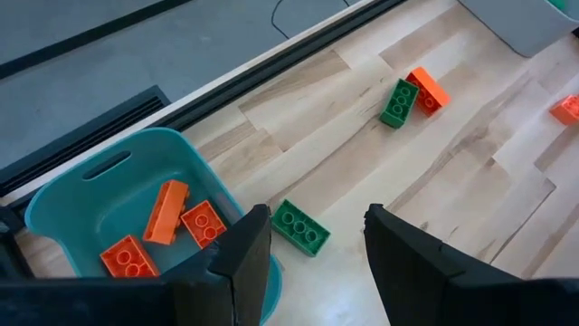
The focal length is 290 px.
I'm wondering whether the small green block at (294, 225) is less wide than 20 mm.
Nope.
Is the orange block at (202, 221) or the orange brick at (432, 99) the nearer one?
orange block
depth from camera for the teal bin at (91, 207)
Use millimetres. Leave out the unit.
299
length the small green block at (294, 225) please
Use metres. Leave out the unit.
0.063
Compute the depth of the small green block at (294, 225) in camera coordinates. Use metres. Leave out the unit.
0.317
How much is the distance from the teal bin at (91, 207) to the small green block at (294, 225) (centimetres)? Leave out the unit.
21.0
